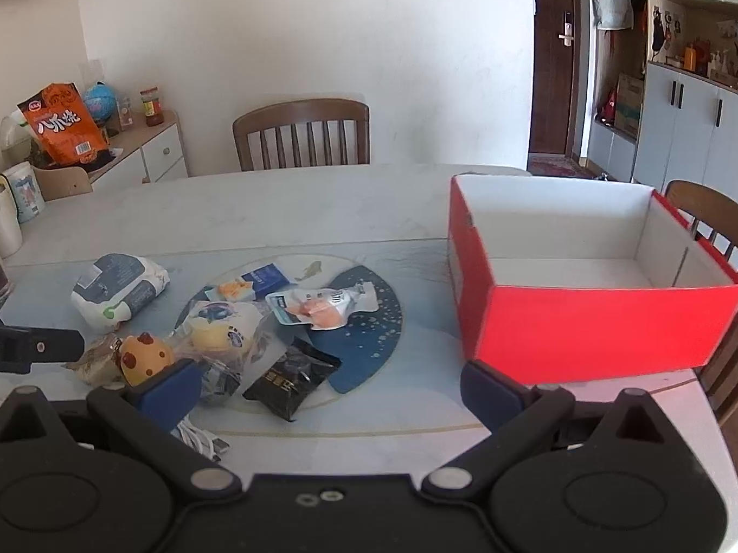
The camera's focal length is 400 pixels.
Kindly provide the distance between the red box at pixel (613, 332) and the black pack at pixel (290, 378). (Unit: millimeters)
267 mm
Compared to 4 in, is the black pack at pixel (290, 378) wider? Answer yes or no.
no
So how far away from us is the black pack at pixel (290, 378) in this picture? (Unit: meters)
0.313 m
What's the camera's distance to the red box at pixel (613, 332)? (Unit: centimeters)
26.7 cm
